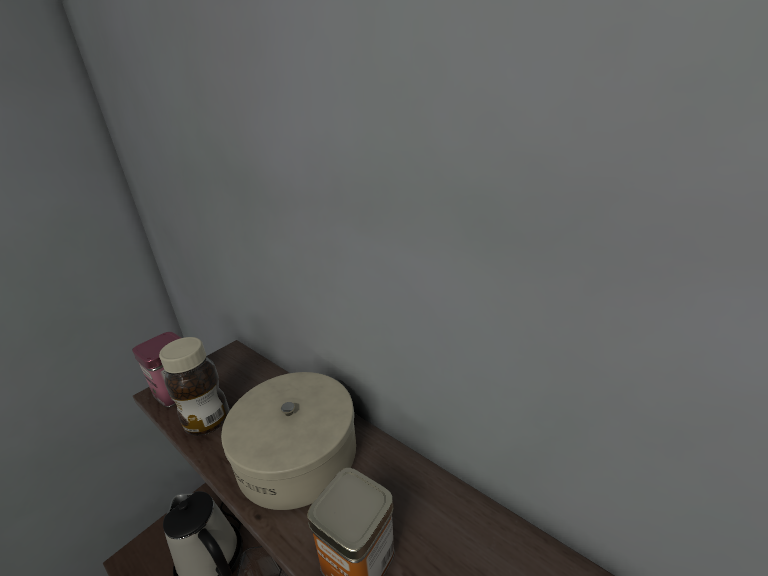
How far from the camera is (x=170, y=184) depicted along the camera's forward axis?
79.9cm

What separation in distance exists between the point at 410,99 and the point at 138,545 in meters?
1.41

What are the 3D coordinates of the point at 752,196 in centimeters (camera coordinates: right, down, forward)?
(24.3, -6.0, 23.9)

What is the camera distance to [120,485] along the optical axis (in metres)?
1.16

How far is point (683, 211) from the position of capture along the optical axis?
10.40 inches

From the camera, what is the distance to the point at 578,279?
0.33 m

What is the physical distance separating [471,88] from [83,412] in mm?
1277

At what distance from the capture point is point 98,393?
1.04m

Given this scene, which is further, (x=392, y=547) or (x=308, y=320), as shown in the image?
(x=308, y=320)

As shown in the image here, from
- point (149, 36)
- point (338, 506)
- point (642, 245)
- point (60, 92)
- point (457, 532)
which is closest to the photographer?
point (642, 245)

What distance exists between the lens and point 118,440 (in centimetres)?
112.0

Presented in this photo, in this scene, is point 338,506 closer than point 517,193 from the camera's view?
No

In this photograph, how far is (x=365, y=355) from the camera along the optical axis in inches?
23.07

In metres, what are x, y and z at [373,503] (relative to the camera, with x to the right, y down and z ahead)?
(-0.012, 0.242, 0.408)

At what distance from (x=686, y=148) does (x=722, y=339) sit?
14.8 cm

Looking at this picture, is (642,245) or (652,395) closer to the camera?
(642,245)

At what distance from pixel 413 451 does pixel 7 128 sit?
1.06 m

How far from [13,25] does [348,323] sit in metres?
0.93

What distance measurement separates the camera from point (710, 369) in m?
0.29

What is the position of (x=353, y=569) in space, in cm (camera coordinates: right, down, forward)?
(-3.2, 29.9, 38.5)

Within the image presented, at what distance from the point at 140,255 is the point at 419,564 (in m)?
1.04

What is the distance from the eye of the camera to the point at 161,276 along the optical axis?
3.584ft

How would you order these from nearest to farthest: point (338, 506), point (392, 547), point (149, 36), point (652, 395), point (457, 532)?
1. point (652, 395)
2. point (338, 506)
3. point (392, 547)
4. point (457, 532)
5. point (149, 36)
